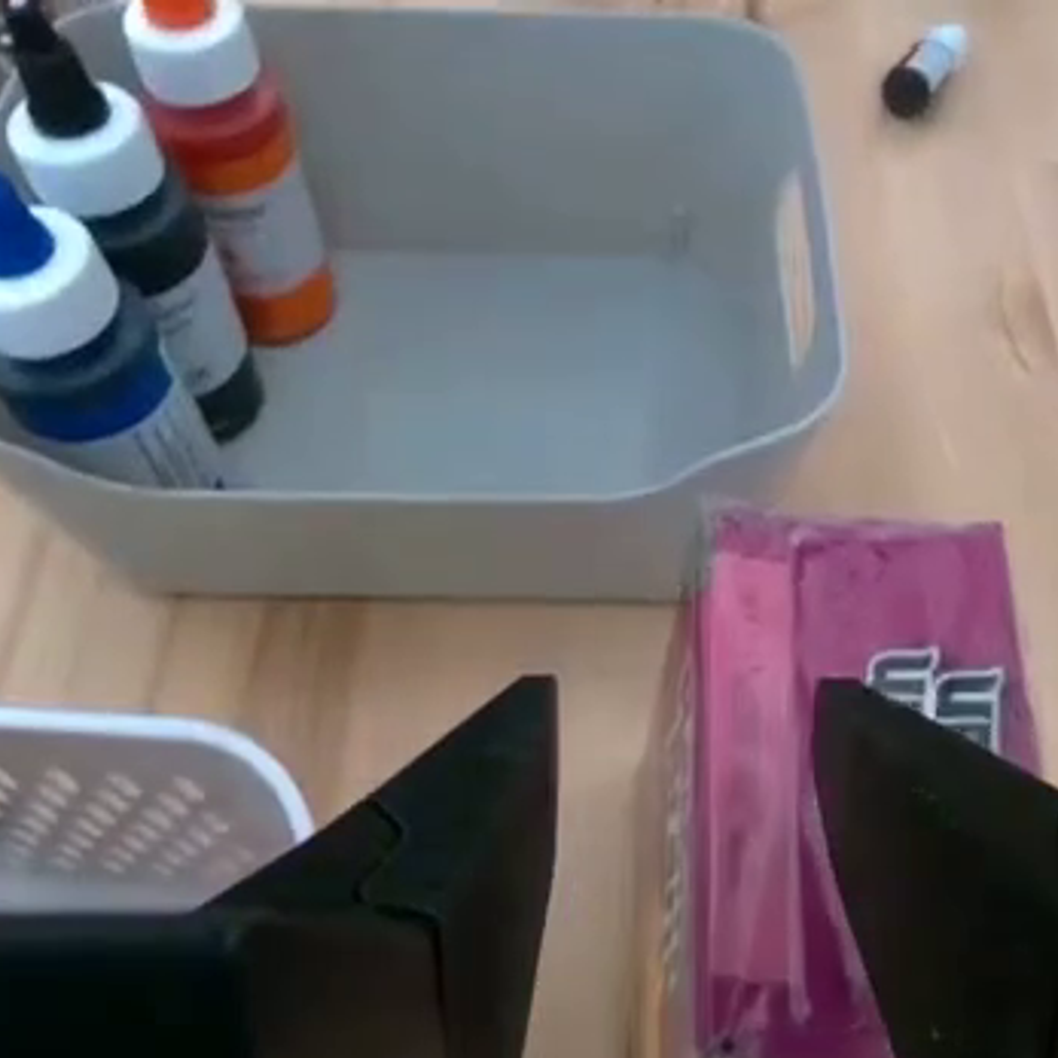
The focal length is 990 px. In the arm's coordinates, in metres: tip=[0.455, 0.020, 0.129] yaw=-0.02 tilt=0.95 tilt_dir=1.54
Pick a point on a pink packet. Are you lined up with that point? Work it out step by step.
Pink packet: pixel (757, 775)
Spot straight below the gripper: (684, 773)
Gap right in the image ≈ 0.009 m
Gap up in the image ≈ -0.001 m
Image right, in the arm's axes = (cos(yaw), sin(yaw)) = (cos(-0.02), sin(-0.02)) = (1.000, -0.020)
Image up, in the arm's axes = (-sin(yaw), cos(yaw)) = (0.020, 1.000)
Move = gap right * image right + gap up * image up = 0.009 * (1.000, -0.020) + (-0.001) * (0.020, 1.000) = (0.009, -0.001) m
Target = tip + move = (0.455, 0.020) + (0.009, -0.001) = (0.464, 0.019) m
Length of the move = sqrt(0.009^2 + (-0.001)^2) = 0.009 m
Lined up (within 0.02 m)? 0.009 < 0.02, so yes
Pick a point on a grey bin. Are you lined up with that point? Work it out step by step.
Grey bin: pixel (507, 339)
Spot straight below the gripper: (684, 773)
Gap right in the image ≈ -0.039 m
Gap up in the image ≈ 0.180 m
Image right, in the arm's axes = (cos(yaw), sin(yaw)) = (cos(-0.02), sin(-0.02)) = (1.000, -0.020)
Image up, in the arm's axes = (-sin(yaw), cos(yaw)) = (0.020, 1.000)
Move = gap right * image right + gap up * image up = -0.039 * (1.000, -0.020) + 0.180 * (0.020, 1.000) = (-0.035, 0.181) m
Target = tip + move = (0.455, 0.020) + (-0.035, 0.181) = (0.420, 0.201) m
Length of the move = sqrt((-0.035)^2 + 0.181^2) = 0.184 m
Lined up (within 0.02 m)? 0.184 >= 0.02, so no
